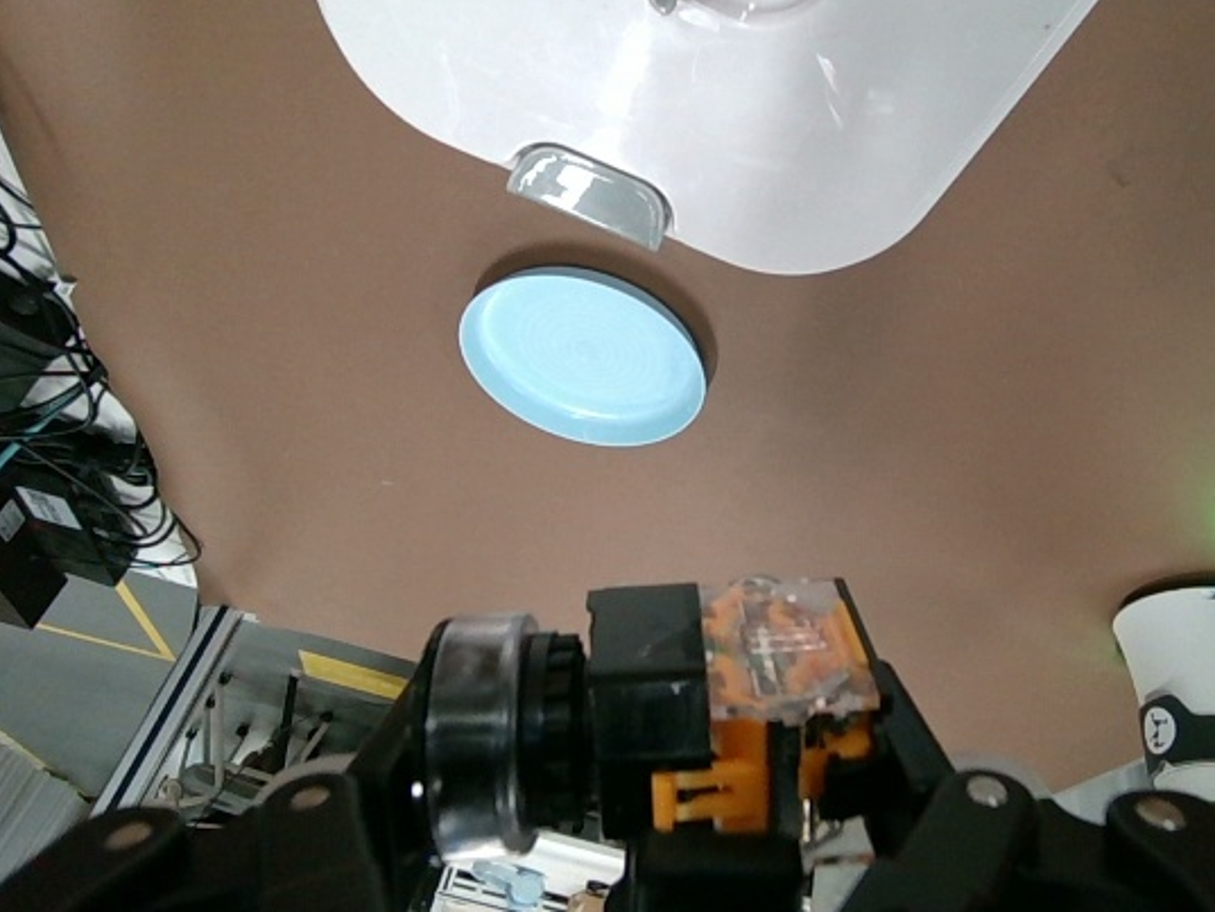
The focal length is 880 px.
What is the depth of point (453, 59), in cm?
31.3
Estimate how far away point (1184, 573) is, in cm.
75.1
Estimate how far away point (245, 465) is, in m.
0.892
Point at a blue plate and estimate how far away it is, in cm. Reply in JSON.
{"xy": [582, 358], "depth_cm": 65.8}
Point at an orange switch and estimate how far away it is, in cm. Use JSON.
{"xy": [747, 777], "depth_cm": 11.5}
